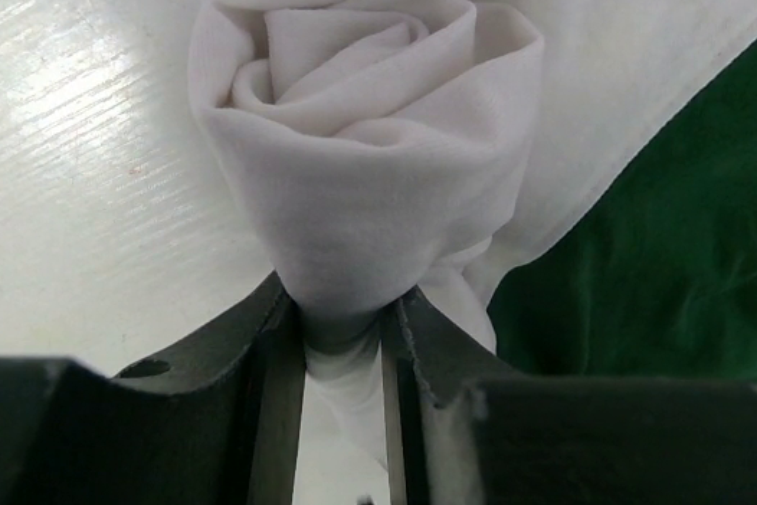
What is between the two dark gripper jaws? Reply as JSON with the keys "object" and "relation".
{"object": "white cloth", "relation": "between the gripper jaws"}
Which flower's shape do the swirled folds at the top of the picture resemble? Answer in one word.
rose
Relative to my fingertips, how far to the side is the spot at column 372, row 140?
Estimate: 6 mm to the right.
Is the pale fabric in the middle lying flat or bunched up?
bunched up
